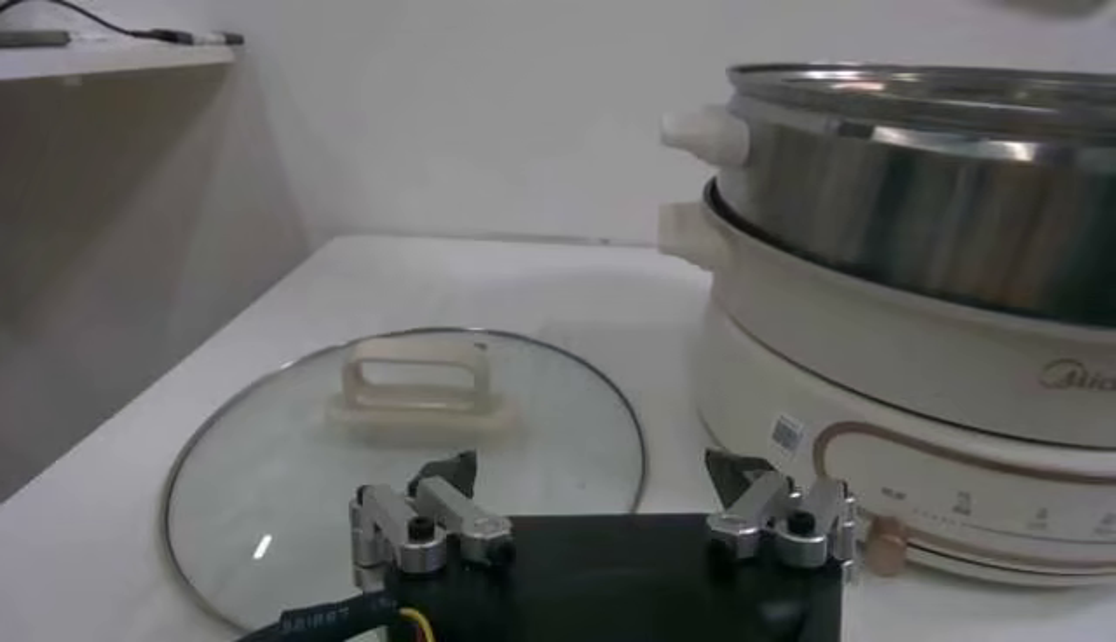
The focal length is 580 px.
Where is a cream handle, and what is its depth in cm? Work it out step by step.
Location: (408, 351)
Opposite edges: (344, 370), (489, 375)
Size in pixels = sqrt((489 - 344)**2 + (375 - 370)**2) = 145 px
Physical size ~ 8.7 cm
Depth = focal length * physical size / size in pixels = 580 * 8.7 / 145 = 34.8 cm
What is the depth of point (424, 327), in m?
0.513
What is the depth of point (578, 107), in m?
0.629
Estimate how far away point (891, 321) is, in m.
0.246
